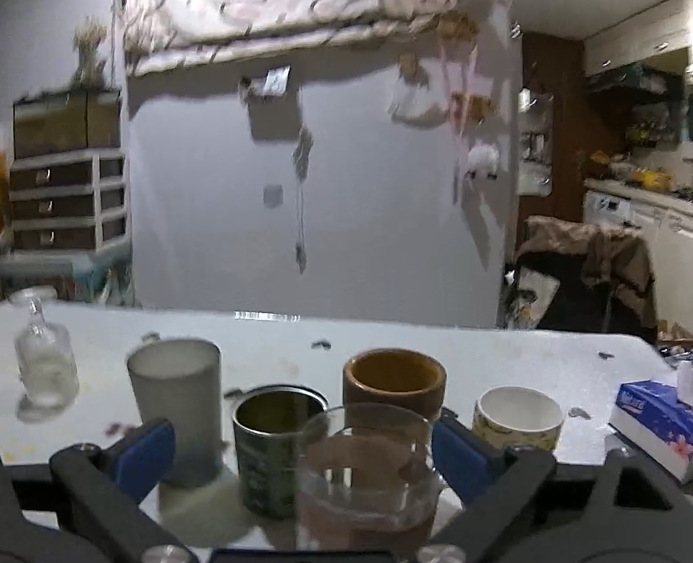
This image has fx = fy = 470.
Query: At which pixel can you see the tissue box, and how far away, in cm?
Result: [672, 428], 34.4 cm
